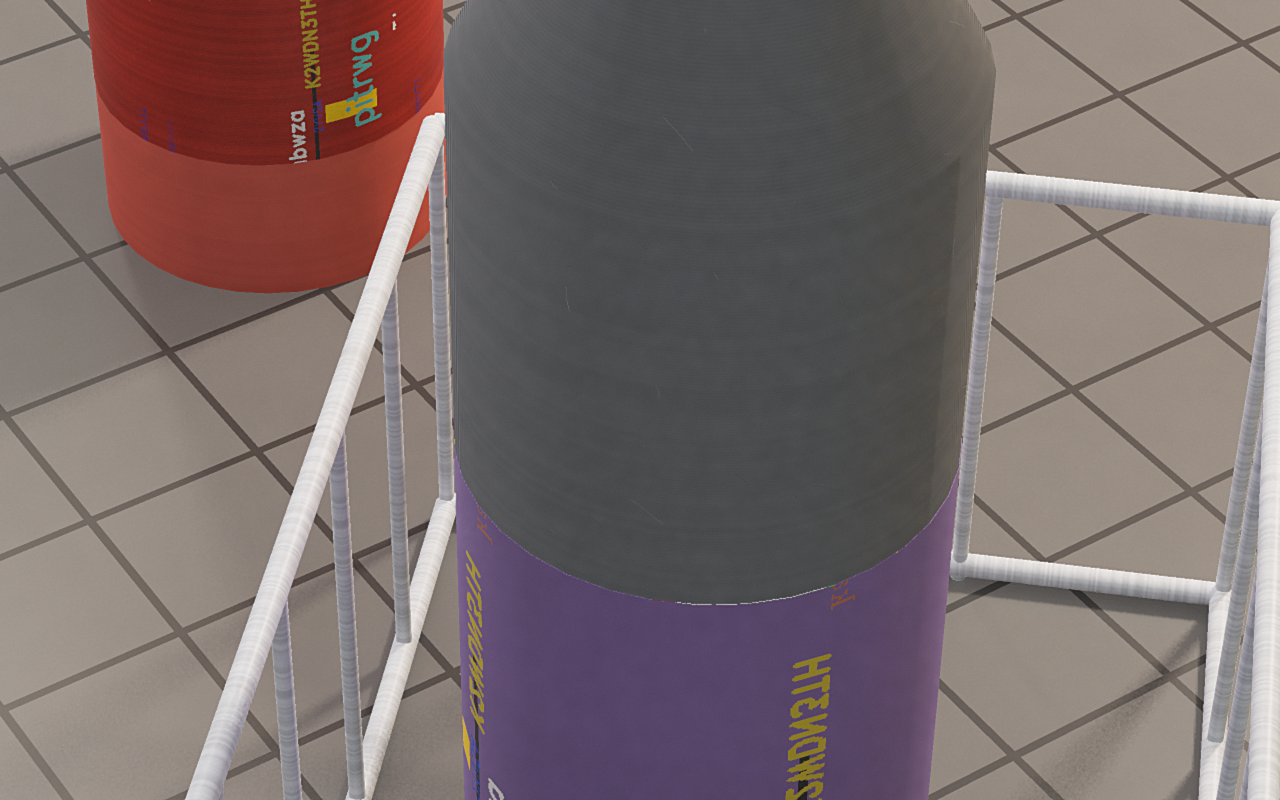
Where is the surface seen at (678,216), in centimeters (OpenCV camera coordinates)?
(0.6, -2.7, 53.0)

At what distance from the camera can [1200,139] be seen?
94.0cm

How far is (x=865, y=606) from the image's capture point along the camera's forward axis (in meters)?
0.59

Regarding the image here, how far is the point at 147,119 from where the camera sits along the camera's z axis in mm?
862

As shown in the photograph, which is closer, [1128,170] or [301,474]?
[301,474]

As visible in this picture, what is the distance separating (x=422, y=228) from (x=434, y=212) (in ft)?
0.45

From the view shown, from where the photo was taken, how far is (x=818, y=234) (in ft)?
1.75

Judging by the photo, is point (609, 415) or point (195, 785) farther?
point (195, 785)

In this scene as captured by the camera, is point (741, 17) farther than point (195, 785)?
No

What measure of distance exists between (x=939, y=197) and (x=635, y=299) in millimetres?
50

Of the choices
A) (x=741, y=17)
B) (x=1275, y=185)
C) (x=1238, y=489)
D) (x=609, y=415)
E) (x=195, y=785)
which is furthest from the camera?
(x=1275, y=185)

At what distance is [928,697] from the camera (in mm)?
632

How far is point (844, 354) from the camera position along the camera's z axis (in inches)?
21.71

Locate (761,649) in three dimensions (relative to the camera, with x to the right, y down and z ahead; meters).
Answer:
(0.020, 0.041, 0.588)

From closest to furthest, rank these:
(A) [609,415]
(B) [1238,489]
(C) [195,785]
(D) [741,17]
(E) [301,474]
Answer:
1. (D) [741,17]
2. (A) [609,415]
3. (C) [195,785]
4. (E) [301,474]
5. (B) [1238,489]

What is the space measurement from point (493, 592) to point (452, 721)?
0.17m

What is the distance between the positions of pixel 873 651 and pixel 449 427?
0.732 feet

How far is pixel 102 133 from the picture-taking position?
0.89m

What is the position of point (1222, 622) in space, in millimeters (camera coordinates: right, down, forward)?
(130, 50, 792)

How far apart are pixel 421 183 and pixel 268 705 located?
0.13 meters

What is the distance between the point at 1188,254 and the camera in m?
0.90

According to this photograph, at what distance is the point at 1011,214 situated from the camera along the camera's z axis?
0.92 m

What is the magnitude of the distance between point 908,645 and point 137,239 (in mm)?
343
